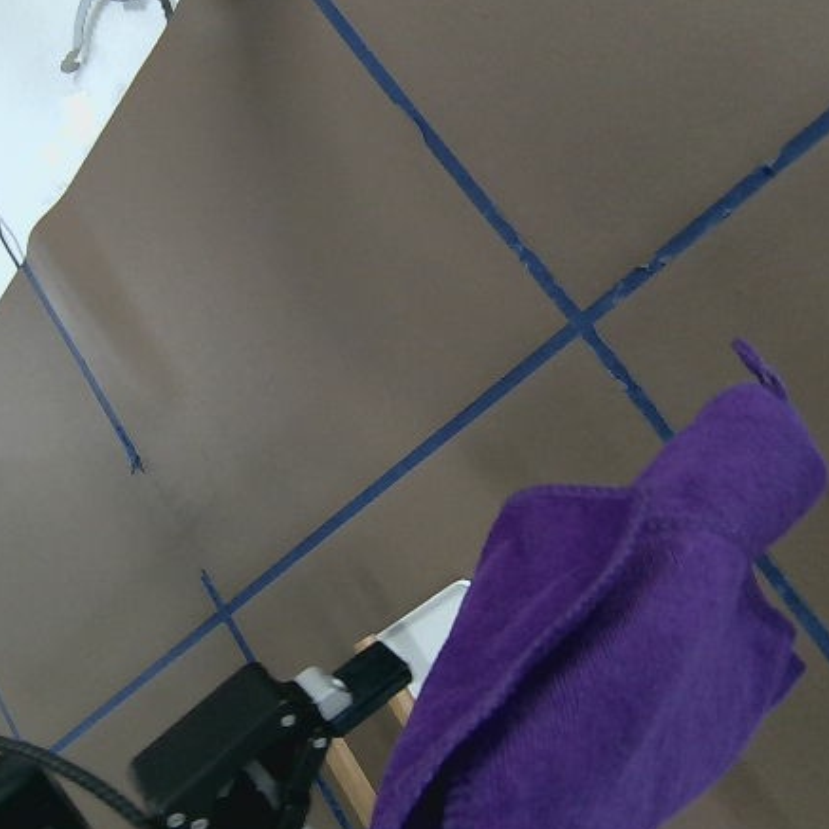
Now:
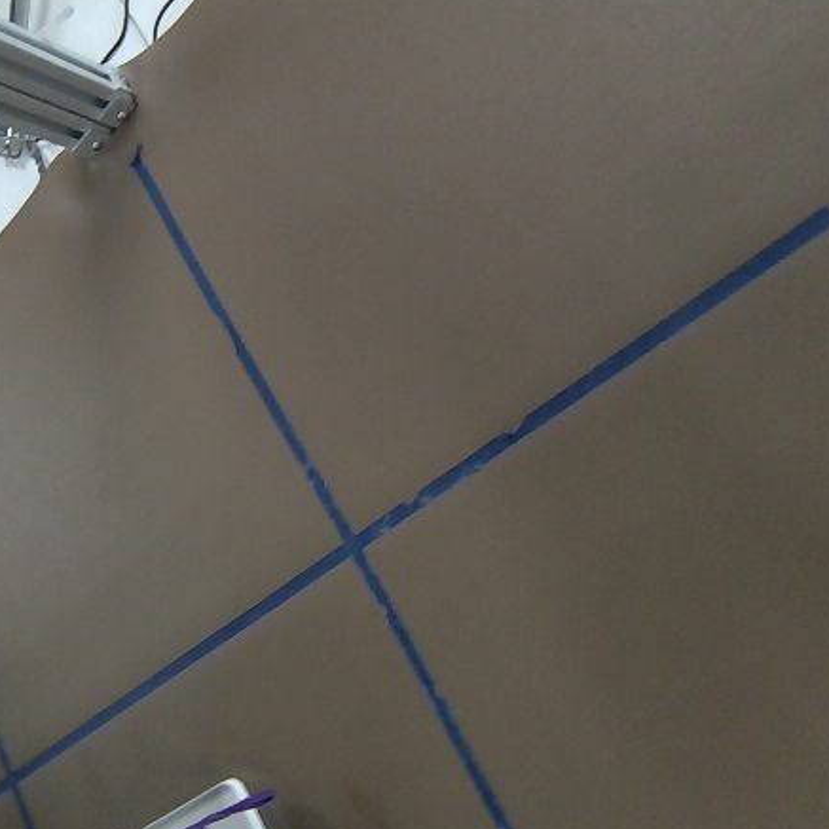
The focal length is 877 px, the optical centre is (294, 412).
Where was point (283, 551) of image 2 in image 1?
[499, 342]
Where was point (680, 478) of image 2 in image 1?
out of view
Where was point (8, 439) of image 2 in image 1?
[179, 279]
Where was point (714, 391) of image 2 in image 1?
out of view
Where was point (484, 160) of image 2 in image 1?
out of view
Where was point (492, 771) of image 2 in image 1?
hidden
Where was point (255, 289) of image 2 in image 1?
[441, 66]
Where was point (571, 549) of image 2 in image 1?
out of view
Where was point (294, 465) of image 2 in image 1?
[505, 249]
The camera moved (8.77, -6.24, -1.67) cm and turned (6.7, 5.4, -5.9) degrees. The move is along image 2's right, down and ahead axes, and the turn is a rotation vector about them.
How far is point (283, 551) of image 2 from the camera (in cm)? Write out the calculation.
In image 1: (499, 342)
Lens distortion: small
With the camera's turn undone = (499, 342) rotated by (-6.7, -5.4, 5.9) degrees = (414, 462)
Disparity in x = 414 - 283 = 131 px
Pixels from centre = 414 - 294 = 120 px
Depth = (focal length * move right - pixels from centre * move ahead) / disparity = (877 * 8.77 - 120 * (-1.67)) / 131 = (7691.29 - (-200.4)) / 131 = 7891.69 / 131 = 60.2 cm
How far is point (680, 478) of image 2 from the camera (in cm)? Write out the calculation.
In image 1: out of view, so can't triangulate
Estimated depth ~ 46.3 cm
